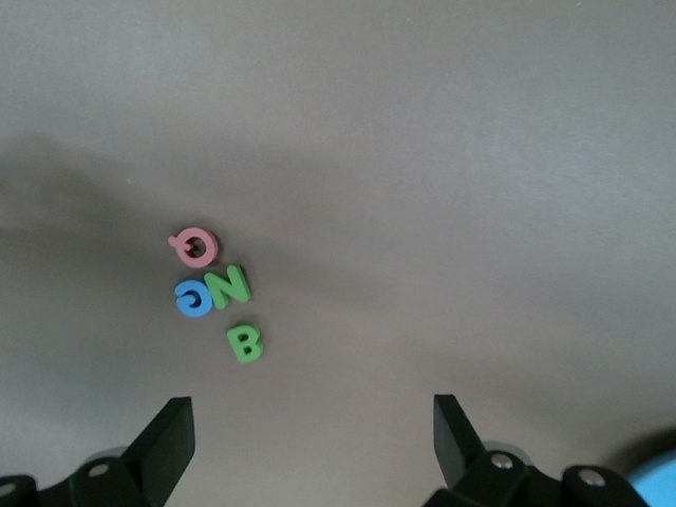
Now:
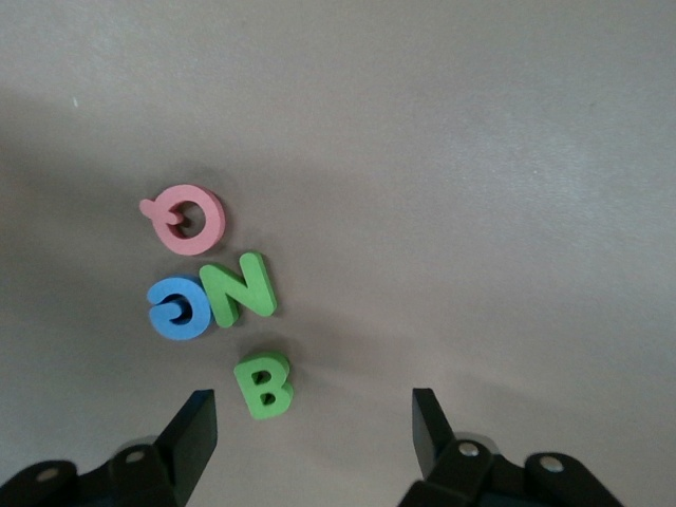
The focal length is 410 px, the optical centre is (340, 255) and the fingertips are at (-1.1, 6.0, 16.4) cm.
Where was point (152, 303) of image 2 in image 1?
[178, 295]
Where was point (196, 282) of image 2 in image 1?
[203, 283]
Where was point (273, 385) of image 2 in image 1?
[250, 342]
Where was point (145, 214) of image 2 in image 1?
[171, 245]
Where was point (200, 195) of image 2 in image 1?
[202, 233]
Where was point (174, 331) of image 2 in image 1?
[191, 311]
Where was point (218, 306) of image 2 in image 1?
[216, 297]
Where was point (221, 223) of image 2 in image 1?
[215, 248]
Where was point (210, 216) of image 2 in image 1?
[208, 245]
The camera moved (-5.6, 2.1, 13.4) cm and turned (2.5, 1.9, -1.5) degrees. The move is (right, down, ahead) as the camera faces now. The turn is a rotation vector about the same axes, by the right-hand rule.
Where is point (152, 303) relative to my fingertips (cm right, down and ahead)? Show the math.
In image 1: (178, 295)
Lens distortion: small
Without the rotation = (178, 295) rotated by (-2.5, -1.9, 1.5) degrees = (160, 309)
Parallax in x = 160 - 152 = 8 px, too small to triangulate
Depth by eye ≈ 19.6 cm
Right of the camera = (x - centre x) × depth / focal length = (152 - 340) × 19.6 / 410 = -9.0 cm
Down from the camera = (y - centre y) × depth / focal length = (303 - 255) × 19.6 / 410 = 2.3 cm
Offset = (right, down, depth) - fingertips = (-9.0, 2.3, 19.6) - (-1.1, 6.0, 16.4) = (-7.9, -3.7, 3.2) cm
Between the fingers? no
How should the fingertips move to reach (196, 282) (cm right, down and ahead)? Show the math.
In image 1: (203, 283)
Lens distortion: small, but there's too little parallax to triangulate reliably
Depth by eye ≈ 19.4 cm
Right of the camera = (x - centre x) × depth / focal length = (196 - 340) × 19.4 / 410 = -6.8 cm
Down from the camera = (y - centre y) × depth / focal length = (282 - 255) × 19.4 / 410 = 1.3 cm
Offset = (right, down, depth) - fingertips = (-6.8, 1.3, 19.4) - (-1.1, 6.0, 16.4) = (-5.7, -4.7, 3.0) cm
Between the fingers? no
